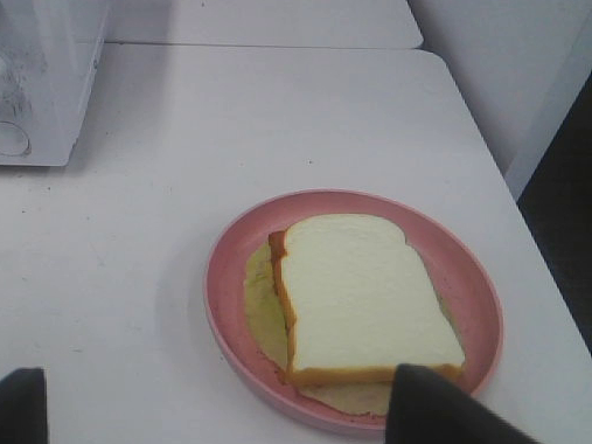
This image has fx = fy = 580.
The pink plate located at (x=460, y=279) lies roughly 14.7 inches from the fingertips.
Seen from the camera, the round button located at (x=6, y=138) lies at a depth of 19.4 inches.
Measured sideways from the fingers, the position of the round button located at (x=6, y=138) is 6.7 inches to the left.
